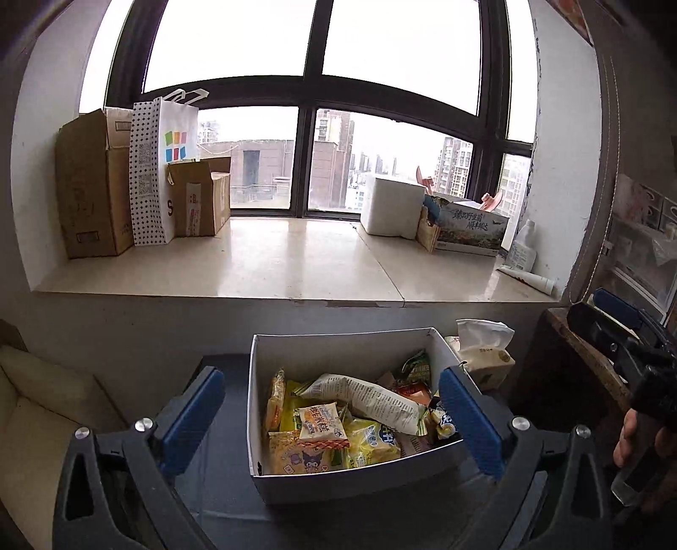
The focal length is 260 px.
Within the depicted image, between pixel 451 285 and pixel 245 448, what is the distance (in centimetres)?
51.7

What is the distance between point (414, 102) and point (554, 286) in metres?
0.774

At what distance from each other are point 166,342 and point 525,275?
3.089 ft

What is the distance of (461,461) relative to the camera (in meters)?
0.290

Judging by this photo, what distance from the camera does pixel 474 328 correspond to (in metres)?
0.418

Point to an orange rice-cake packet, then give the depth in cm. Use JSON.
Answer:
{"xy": [320, 427], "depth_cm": 28.1}

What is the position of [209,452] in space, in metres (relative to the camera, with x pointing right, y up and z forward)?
(-0.176, -0.226, 0.287)

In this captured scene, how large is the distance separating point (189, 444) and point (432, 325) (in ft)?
1.620

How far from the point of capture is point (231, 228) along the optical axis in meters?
0.725

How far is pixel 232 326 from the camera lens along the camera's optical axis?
0.433 metres

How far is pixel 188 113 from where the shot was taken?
0.565 metres

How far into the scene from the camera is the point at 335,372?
0.405 meters

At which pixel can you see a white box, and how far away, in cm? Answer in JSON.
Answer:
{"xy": [338, 351], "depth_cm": 38.8}

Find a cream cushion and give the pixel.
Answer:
(42, 401)

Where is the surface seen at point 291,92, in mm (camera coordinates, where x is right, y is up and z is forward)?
(-141, 666, 662)

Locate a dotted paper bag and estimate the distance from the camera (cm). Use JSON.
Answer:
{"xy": [160, 169], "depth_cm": 50.4}

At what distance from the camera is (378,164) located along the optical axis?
87.3 cm

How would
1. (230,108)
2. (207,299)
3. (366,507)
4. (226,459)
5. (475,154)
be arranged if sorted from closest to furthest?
(366,507) → (226,459) → (207,299) → (230,108) → (475,154)

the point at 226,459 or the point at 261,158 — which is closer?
the point at 226,459

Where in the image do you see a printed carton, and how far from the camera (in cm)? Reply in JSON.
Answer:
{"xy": [470, 228], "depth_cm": 73.3}

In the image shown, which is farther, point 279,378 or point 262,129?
point 262,129

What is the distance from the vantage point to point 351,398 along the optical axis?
0.334 meters

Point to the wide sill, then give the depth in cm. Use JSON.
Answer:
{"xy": [295, 262], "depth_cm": 55.1}
